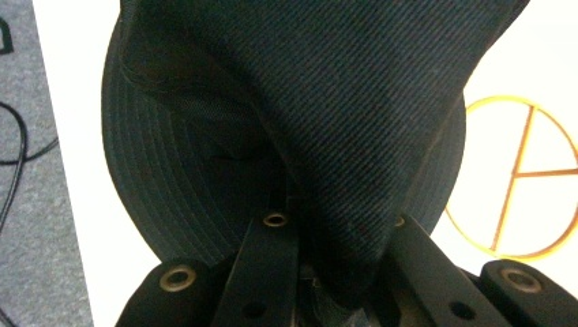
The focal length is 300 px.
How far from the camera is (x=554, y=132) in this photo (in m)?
0.29

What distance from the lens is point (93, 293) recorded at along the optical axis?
232mm

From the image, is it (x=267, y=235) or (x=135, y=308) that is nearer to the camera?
(x=135, y=308)

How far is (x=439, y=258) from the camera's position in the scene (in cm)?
6.6

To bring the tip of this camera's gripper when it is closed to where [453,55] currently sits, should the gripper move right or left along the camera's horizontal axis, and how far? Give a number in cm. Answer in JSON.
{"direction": "right", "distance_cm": 2.2}

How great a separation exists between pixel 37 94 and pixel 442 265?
107.4 cm

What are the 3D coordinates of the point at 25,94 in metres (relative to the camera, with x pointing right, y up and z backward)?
(-0.731, 0.192, -0.813)

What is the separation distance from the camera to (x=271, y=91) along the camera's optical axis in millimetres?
62

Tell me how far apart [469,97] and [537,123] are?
7.7cm

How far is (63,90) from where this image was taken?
0.24 meters

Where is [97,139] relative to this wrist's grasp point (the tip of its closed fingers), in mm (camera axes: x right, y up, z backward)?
(-167, 22, -129)

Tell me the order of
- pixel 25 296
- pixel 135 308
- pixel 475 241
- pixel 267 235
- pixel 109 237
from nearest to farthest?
pixel 135 308 < pixel 267 235 < pixel 109 237 < pixel 475 241 < pixel 25 296

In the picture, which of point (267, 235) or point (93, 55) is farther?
point (93, 55)

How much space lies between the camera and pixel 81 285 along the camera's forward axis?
0.80 metres

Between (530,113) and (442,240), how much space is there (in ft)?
0.52

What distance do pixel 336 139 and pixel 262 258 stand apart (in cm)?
3.1

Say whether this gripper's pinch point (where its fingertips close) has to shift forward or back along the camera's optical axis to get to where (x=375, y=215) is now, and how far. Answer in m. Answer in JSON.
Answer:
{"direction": "back", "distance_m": 0.048}

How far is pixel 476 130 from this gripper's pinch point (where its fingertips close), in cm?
24.7

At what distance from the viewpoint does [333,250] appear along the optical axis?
0.228ft

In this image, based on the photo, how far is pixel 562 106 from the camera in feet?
0.98

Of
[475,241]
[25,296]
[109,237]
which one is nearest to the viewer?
[109,237]

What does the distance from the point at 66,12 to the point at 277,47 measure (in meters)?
0.28

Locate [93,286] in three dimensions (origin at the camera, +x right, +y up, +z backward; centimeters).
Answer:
(-15.5, -9.7, -23.2)

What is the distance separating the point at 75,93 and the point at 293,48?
254mm

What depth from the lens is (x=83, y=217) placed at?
235mm

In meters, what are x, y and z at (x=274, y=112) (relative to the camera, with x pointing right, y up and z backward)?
(-0.003, 0.011, -0.063)

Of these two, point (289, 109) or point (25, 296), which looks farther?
point (25, 296)
